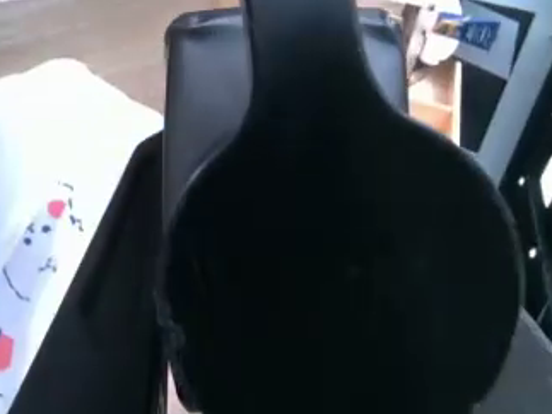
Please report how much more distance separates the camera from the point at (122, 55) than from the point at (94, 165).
17.4 cm
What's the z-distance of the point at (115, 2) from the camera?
48.1 cm
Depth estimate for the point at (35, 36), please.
39.3 cm
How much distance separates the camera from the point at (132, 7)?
51.4 cm
